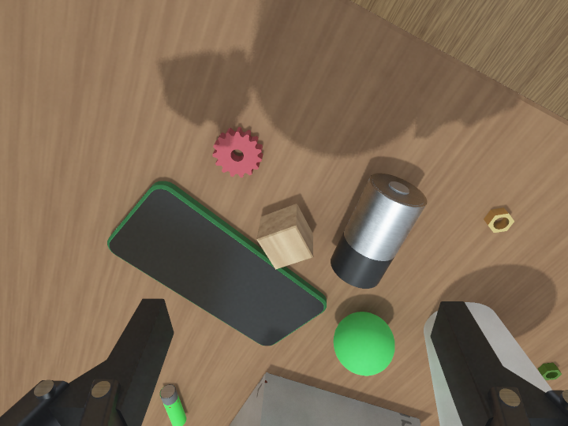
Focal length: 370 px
Input: From this vantage point, how far off is the ball at (364, 343)?
A. 0.379 m
B. 0.594 m
C. 0.242 m
Output: C
Input: How far away does the point at (13, 217) sit from the point where this was shot?
A. 0.529 m
B. 0.245 m
C. 2.481 m
D. 1.146 m
Output: B
Input: what depth is the gear at (241, 144) at
A. 0.379 m
B. 0.200 m
C. 0.719 m
Output: B
Input: what is distance of the nut at (501, 224) to the camera
A. 0.579 m
B. 0.224 m
C. 0.360 m
D. 0.931 m
Output: B
Input: Can you tell how far the cube at (285, 237) is from the camera?
A. 0.070 m
B. 0.210 m
C. 0.121 m
D. 0.364 m
Output: B
Input: Can you see whether the phone at (214, 266) or the battery at (376, 229) is farther from the camera?
A. the battery
B. the phone
Output: B
Input: So how far away from us is the point at (506, 48) in this picture?
A. 1.682 m
B. 0.880 m
Output: B
